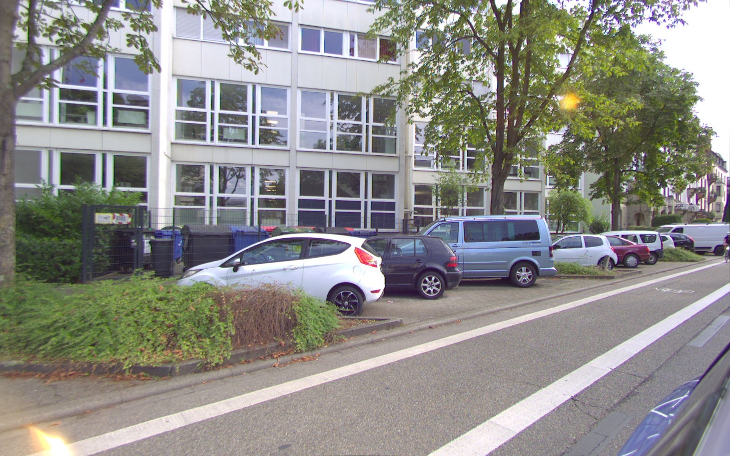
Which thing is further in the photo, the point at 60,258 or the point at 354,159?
the point at 354,159

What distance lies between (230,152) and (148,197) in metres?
3.97

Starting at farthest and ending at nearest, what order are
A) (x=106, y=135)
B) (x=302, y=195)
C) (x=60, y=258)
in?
(x=302, y=195)
(x=106, y=135)
(x=60, y=258)

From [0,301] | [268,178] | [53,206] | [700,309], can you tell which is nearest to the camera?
[0,301]

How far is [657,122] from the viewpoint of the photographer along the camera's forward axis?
1931 cm

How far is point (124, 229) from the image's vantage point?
11258mm

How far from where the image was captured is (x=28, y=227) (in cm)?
933

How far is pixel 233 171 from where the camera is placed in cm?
2049

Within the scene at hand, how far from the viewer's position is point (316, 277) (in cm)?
650

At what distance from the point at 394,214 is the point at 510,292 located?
33.7 feet

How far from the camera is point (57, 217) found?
9338 millimetres

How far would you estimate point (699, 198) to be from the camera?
6130 centimetres

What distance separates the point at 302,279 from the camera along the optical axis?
650 centimetres

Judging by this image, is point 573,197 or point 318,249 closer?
point 318,249

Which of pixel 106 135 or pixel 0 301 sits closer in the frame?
pixel 0 301

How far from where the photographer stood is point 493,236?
10493 millimetres

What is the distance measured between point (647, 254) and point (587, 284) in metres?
8.69

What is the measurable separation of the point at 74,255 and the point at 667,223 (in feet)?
119

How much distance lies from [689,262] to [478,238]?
15708 millimetres

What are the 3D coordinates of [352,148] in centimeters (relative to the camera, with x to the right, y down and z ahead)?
(-39, -361, 1887)

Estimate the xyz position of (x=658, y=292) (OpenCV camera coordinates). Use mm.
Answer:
(7503, 1652, 9479)

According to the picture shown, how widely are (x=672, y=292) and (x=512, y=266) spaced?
3.80m

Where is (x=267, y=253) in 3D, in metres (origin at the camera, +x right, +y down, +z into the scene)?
(-1.97, 0.60, 7.97)
